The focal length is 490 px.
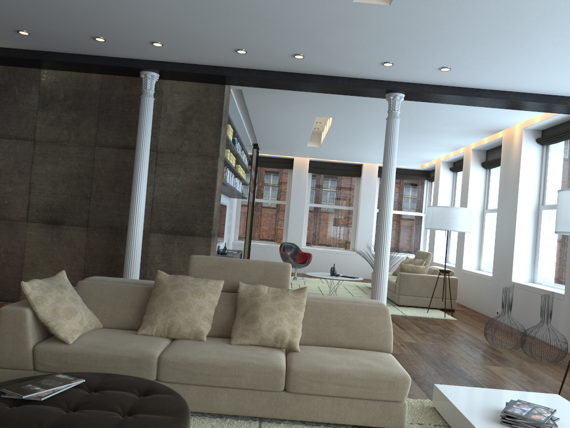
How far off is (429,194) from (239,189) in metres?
5.96

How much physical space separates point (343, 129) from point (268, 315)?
5846mm

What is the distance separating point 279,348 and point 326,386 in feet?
1.69

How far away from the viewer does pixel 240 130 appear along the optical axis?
962cm

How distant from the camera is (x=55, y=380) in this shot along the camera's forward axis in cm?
241

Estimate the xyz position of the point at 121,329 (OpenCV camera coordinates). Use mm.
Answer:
(-1177, 829, 3543)

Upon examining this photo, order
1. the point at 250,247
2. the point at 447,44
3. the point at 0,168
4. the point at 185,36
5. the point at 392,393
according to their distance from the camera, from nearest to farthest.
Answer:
the point at 392,393 < the point at 447,44 < the point at 185,36 < the point at 0,168 < the point at 250,247

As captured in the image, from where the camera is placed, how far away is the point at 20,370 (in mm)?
3024

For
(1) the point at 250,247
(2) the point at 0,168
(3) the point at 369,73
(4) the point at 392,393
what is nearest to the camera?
(4) the point at 392,393

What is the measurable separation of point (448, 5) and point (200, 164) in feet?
11.3

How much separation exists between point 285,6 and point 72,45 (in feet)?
8.95

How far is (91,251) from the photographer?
6088mm

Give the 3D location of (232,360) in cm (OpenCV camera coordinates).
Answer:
(-33, 90, 305)

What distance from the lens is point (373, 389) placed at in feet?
9.90

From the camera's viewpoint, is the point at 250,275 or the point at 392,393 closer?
the point at 392,393

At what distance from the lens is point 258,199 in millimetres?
13255

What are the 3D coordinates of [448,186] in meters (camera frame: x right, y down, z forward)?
(3.78, -0.62, 11.39)

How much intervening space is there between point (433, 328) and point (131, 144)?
4.65m

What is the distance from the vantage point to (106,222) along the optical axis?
6093mm

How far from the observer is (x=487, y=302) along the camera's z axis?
27.1 ft

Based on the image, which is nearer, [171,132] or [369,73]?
[369,73]

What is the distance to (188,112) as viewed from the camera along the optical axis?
613cm

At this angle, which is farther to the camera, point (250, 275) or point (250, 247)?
point (250, 247)
